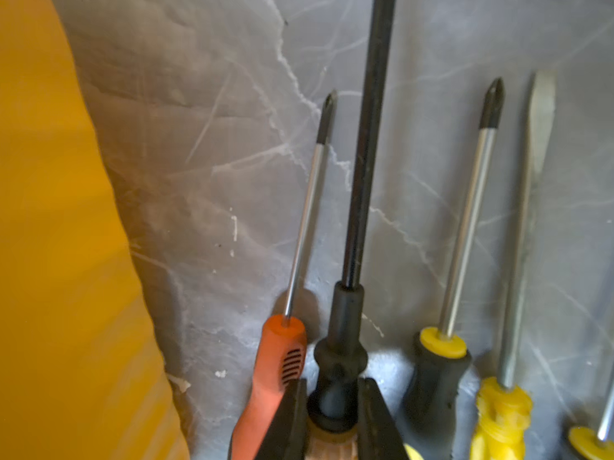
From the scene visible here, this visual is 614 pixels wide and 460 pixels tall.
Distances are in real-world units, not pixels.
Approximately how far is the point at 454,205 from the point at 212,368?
0.368ft

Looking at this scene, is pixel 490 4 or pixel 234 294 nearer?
pixel 490 4

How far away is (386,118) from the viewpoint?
0.280 ft

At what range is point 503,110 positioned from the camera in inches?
3.10

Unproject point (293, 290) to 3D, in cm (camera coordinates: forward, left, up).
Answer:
(10.2, 0.4, -2.1)

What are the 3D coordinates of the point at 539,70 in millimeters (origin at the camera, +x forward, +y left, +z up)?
(75, -64, 41)

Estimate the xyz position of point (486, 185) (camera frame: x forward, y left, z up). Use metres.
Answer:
(0.084, -0.055, 0.013)

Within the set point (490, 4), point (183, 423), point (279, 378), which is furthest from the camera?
point (183, 423)

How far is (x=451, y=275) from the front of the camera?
3.50 inches

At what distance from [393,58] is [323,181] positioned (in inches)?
1.54

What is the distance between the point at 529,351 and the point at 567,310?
18 mm

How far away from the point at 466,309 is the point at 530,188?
0.041 metres

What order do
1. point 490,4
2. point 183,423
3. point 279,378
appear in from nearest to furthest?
point 490,4
point 279,378
point 183,423

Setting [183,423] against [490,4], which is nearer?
[490,4]

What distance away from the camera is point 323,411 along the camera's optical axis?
0.082m

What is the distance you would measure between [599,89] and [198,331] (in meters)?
0.152

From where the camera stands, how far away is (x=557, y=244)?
8.4 cm

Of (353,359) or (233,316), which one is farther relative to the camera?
(233,316)

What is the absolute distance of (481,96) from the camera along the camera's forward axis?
0.259 ft

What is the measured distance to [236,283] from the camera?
0.358 feet

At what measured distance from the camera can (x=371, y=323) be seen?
10.2cm

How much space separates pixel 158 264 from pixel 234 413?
0.227 feet

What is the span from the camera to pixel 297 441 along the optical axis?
6.8 centimetres
